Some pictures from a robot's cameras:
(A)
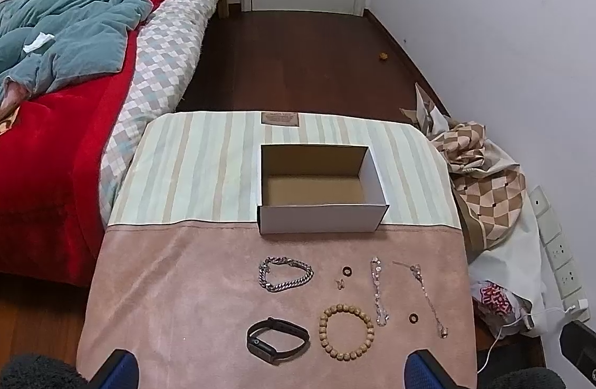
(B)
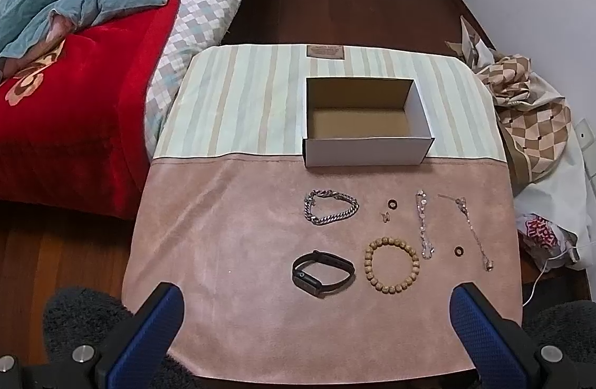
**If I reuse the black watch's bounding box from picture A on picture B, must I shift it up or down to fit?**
up

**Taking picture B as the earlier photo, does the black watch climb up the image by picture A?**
no

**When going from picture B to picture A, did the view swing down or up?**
up

